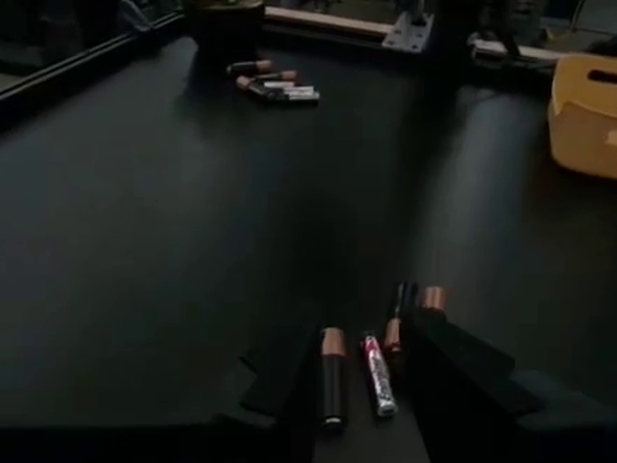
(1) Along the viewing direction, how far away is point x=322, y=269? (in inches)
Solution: 11.2
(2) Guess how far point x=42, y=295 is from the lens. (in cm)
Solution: 25.5
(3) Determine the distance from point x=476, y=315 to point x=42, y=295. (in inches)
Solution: 9.7
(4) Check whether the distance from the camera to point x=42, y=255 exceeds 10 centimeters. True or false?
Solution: True
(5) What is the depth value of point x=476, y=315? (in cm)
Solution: 26.0
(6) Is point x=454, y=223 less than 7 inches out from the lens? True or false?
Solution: False
